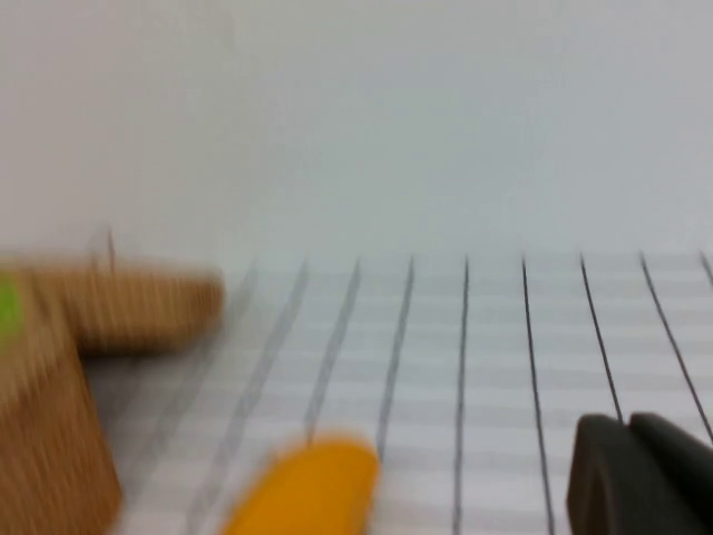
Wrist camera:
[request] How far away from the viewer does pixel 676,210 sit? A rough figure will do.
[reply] 56 cm
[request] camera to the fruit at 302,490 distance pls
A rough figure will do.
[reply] 33 cm
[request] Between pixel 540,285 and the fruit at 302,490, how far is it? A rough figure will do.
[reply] 28 cm
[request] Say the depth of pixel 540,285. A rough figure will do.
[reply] 53 cm
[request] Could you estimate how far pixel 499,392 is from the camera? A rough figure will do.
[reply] 42 cm
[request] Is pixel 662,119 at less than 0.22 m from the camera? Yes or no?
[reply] No
